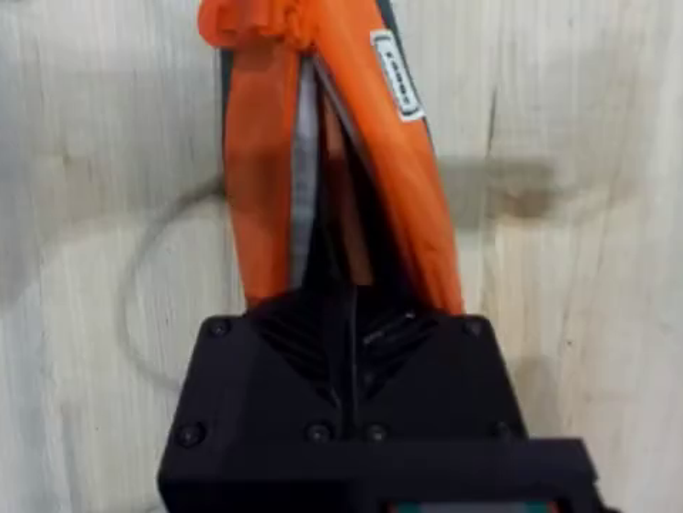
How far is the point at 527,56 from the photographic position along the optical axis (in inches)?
9.89

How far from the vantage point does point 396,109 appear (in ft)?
0.586

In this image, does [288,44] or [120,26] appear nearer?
[288,44]

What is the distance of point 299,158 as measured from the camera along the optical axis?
184 mm

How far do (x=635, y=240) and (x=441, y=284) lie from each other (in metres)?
0.153

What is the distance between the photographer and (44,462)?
0.297 m

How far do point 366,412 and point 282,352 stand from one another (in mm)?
36

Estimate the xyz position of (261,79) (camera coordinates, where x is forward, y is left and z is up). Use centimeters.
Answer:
(18.6, 2.9, 6.4)

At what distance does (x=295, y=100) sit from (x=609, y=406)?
0.246 m

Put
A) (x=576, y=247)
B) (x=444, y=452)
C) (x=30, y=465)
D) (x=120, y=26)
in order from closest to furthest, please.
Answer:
(x=444, y=452) → (x=120, y=26) → (x=576, y=247) → (x=30, y=465)

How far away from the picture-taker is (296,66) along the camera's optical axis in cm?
17.8

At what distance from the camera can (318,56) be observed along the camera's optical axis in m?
0.175

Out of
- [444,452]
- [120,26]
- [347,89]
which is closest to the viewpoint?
[444,452]

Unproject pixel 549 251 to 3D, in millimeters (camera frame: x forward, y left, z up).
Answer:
(273, -109, 3)

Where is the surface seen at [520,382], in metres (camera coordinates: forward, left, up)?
(0.290, -0.099, -0.070)

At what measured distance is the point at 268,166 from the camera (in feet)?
0.623

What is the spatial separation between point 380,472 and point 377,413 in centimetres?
2.4

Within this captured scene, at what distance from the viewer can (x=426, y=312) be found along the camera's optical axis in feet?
0.562

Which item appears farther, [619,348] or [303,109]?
[619,348]

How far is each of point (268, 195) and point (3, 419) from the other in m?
0.220

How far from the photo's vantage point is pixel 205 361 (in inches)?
6.00

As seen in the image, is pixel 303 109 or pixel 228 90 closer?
pixel 303 109

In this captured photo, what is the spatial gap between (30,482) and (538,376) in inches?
11.58
